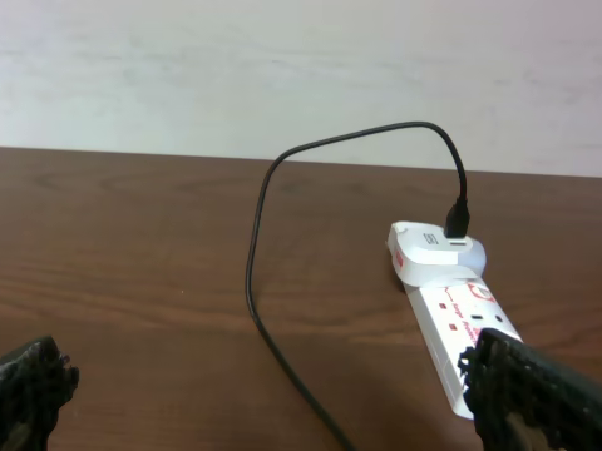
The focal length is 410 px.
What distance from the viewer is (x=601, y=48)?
0.561 m

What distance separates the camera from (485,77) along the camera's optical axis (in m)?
0.573

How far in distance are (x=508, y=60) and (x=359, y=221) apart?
312 mm

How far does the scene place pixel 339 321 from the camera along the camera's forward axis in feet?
1.104

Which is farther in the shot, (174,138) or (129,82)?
(174,138)

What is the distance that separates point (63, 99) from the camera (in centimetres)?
56.0

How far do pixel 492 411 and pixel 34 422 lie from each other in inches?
3.63

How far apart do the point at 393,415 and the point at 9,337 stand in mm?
280

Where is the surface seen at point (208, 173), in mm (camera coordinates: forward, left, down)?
(547, 127, -71)

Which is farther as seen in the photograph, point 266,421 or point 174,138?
point 174,138

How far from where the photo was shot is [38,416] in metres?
0.073

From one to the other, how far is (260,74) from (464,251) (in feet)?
1.200

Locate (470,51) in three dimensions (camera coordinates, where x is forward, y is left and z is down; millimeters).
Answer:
(556, -221, -228)

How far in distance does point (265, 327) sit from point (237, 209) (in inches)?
7.24

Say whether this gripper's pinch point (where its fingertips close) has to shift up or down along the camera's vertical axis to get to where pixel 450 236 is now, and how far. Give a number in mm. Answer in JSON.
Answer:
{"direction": "up", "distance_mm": 26}

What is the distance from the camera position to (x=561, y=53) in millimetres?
561

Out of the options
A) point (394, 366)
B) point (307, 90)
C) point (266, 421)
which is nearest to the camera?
point (266, 421)

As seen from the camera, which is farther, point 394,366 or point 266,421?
point 394,366

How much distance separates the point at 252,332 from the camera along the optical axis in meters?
0.314

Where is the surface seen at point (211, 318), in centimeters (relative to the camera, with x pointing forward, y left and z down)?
(32.1, 7.2, 7.5)

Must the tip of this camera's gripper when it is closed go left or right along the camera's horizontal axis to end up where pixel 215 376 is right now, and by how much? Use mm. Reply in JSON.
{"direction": "left", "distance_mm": 49}

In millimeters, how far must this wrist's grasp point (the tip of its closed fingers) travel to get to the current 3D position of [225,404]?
188

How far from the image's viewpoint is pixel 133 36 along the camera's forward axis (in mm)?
525

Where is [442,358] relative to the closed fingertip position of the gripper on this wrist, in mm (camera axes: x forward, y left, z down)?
(205, -109, 60)

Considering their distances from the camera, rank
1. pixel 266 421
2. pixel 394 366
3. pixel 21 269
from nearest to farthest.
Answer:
pixel 266 421
pixel 394 366
pixel 21 269

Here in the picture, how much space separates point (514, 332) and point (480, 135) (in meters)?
0.378

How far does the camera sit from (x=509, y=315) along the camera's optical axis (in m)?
0.367
